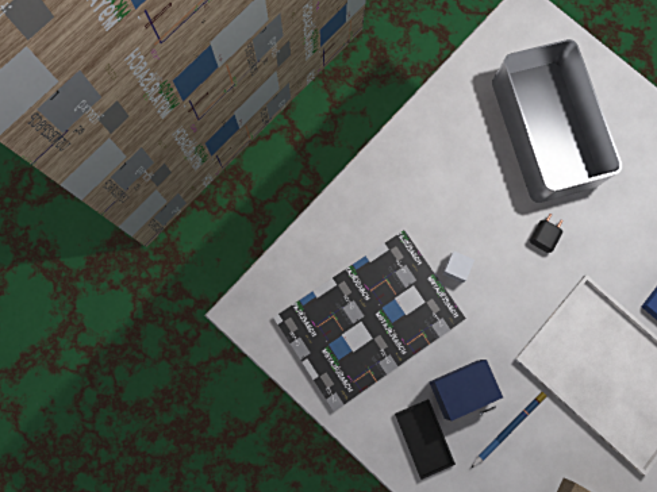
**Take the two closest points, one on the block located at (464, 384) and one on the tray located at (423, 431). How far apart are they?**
0.01 metres.

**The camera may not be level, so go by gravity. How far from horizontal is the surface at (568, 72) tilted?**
88°.

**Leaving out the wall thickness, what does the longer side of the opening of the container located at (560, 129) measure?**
0.21 metres.

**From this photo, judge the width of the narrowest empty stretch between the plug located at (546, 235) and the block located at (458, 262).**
0.10 metres.

